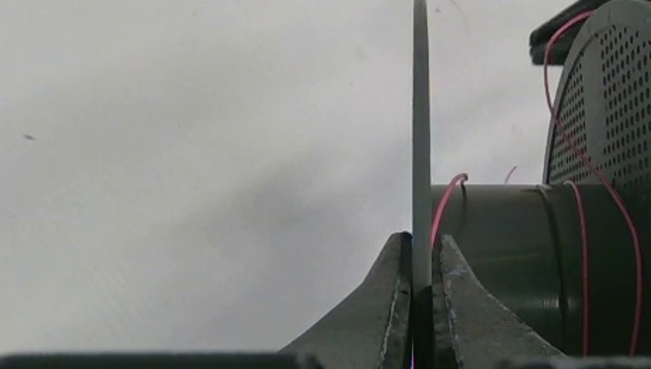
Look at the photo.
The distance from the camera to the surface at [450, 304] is 9.5 cm.
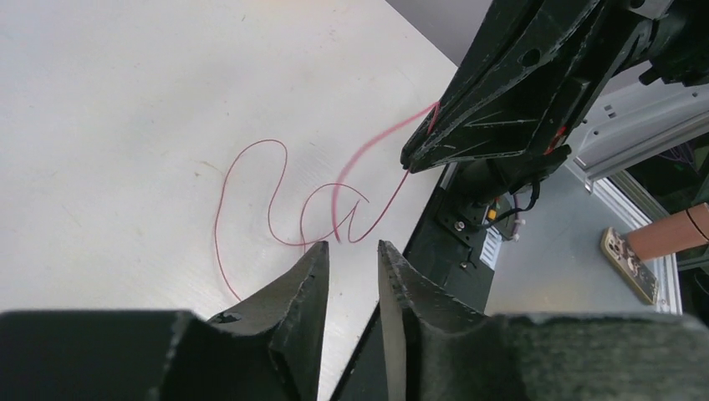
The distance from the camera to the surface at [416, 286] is 9.4 cm.
